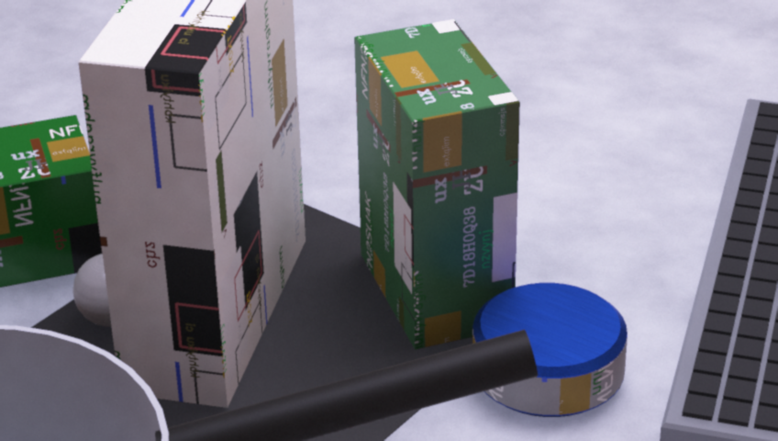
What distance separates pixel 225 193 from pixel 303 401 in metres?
0.178

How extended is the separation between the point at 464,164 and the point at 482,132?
0.021 m

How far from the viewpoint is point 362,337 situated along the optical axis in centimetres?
106.7

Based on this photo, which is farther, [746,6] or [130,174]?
[746,6]

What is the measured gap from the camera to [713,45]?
135.4cm

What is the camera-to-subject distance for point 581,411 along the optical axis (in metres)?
1.000

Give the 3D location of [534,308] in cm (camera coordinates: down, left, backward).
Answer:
(4.9, -8.1, -102.9)

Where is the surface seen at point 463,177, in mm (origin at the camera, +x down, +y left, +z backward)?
(-23, -41, -1002)

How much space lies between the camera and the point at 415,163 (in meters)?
0.986

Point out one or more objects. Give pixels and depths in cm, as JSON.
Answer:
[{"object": "box", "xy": [194, 184], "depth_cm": 93.6}]

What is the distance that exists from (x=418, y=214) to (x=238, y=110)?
115 millimetres

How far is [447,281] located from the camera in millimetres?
1036

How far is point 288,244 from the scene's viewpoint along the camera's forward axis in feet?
3.635

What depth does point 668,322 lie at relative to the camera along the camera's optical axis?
1.075 m

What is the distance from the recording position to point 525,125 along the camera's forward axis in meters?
1.263

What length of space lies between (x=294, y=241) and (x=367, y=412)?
1.022 ft

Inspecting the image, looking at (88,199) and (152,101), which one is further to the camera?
(88,199)

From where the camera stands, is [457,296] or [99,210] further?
[457,296]
